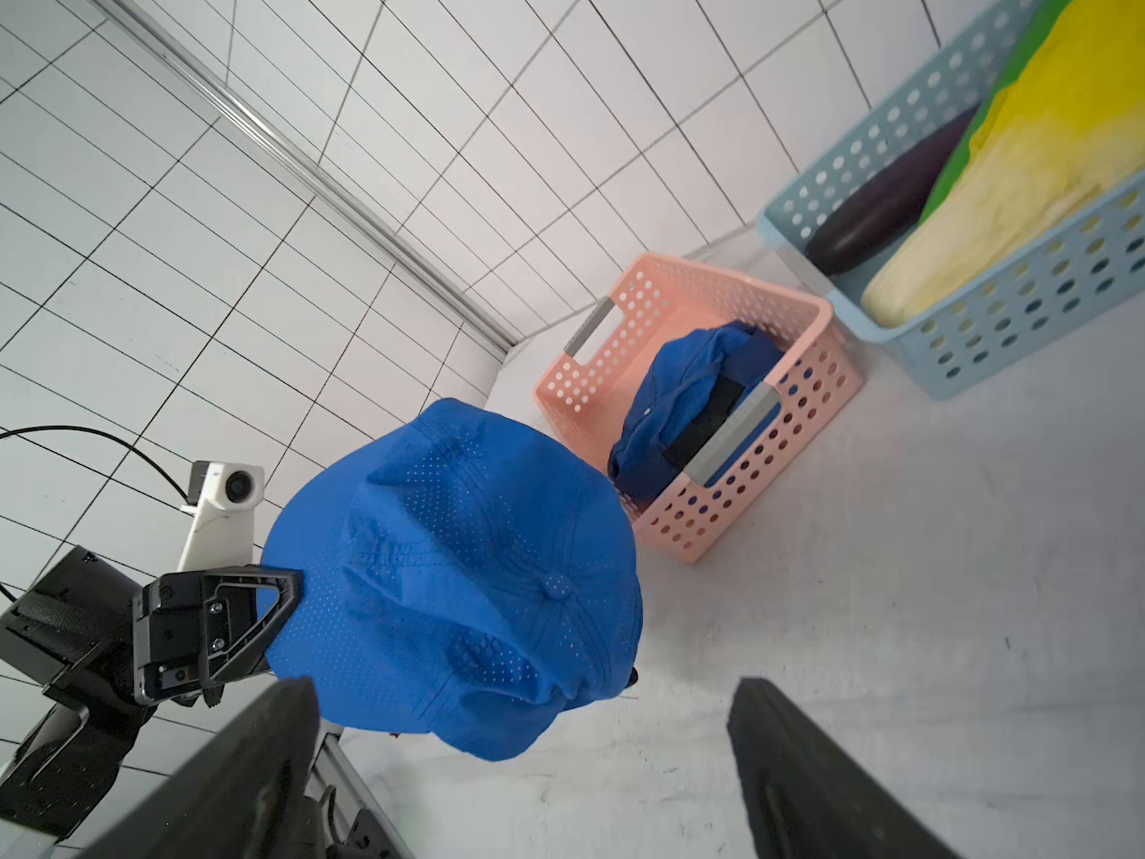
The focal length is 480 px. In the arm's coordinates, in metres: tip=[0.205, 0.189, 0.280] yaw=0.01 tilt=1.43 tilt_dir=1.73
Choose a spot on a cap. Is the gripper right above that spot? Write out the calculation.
Cap: pixel (464, 580)
Going straight down, the gripper lands: below the image
Offset right in the image ≈ -0.073 m
Offset up in the image ≈ 0.082 m
Image right, in the arm's axes = (cos(yaw), sin(yaw)) = (cos(0.01), sin(0.01)) = (1.000, 0.010)
Image up, in the arm's axes = (-sin(yaw), cos(yaw)) = (-0.010, 1.000)
Move = offset right * image right + offset up * image up = -0.073 * (1.000, 0.010) + 0.082 * (-0.010, 1.000) = (-0.074, 0.081) m
Goal = tip + move = (0.205, 0.189) + (-0.074, 0.081) = (0.131, 0.270) m
Length of the move = sqrt((-0.074)^2 + 0.081^2) = 0.110 m
Lined up (within 0.02 m)? 0.110 >= 0.02, so no
